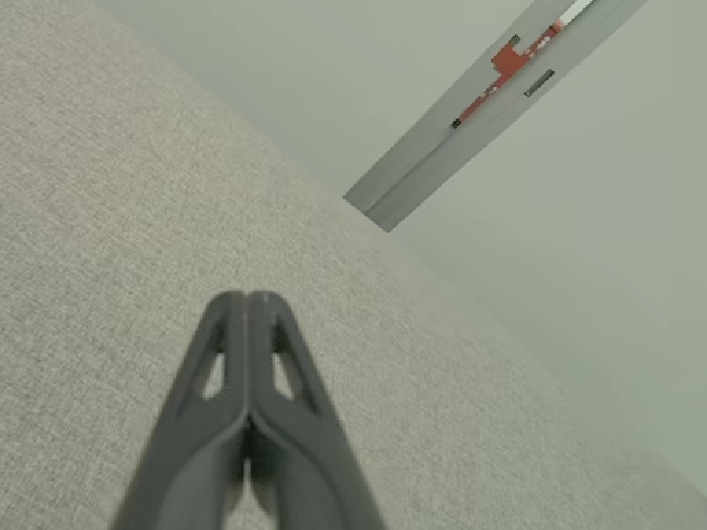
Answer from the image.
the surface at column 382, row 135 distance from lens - 80.0 cm
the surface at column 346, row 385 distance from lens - 31.5 cm
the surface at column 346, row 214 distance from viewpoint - 46.1 cm
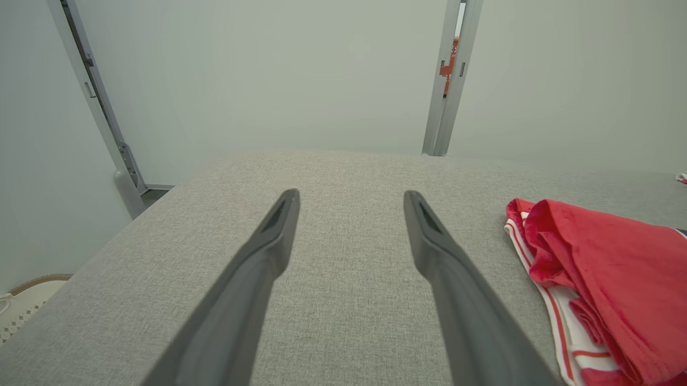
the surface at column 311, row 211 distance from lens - 32.3 cm
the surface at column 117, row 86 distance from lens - 75.6 cm
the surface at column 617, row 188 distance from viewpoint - 38.6 cm
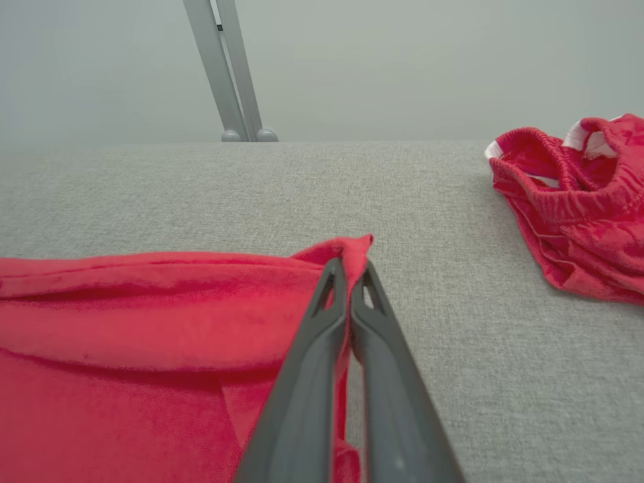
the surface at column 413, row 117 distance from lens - 59.7 cm
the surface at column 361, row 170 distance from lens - 27.2 cm
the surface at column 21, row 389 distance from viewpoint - 14.7 cm
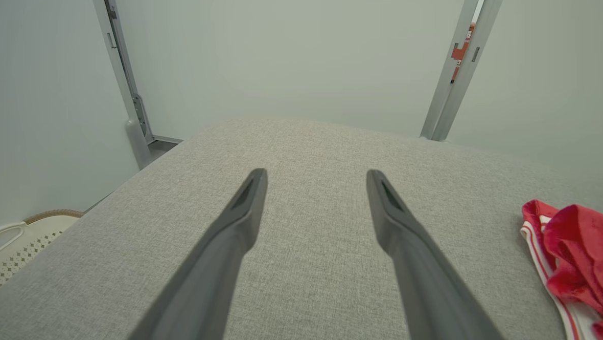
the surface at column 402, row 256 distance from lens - 7.3 cm
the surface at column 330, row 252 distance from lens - 22.7 cm
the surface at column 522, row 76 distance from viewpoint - 59.8 cm
